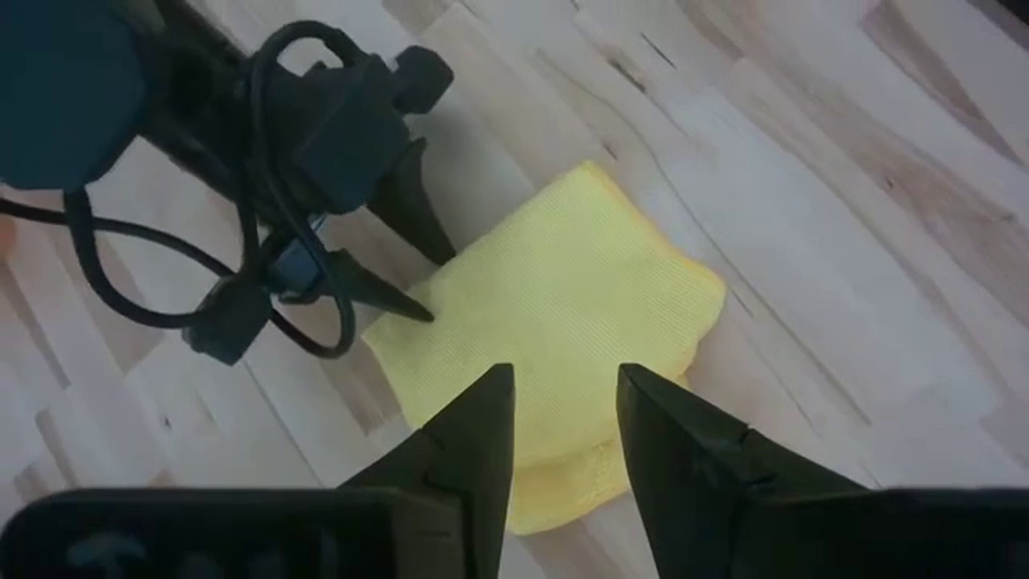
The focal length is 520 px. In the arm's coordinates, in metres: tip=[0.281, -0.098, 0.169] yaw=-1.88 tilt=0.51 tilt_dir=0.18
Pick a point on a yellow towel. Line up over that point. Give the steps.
Yellow towel: at (569, 296)
Where the gripper would land: (623, 356)
Error right in the image: about -0.027 m
Error up in the image: about 0.032 m
Image right, in the arm's axes = (cos(yaw), sin(yaw)) = (cos(-1.88), sin(-1.88)) = (-0.304, -0.953)
Image up, in the arm's axes = (-sin(yaw), cos(yaw)) = (0.953, -0.304)
Move = error right * image right + error up * image up = -0.027 * (-0.304, -0.953) + 0.032 * (0.953, -0.304) = (0.039, 0.016) m
Target = tip + move = (0.281, -0.098) + (0.039, 0.016) = (0.320, -0.082) m
Length of the move = sqrt(0.039^2 + 0.016^2) = 0.042 m
Lined up already (within 0.02 m)? 0.042 >= 0.02, so no
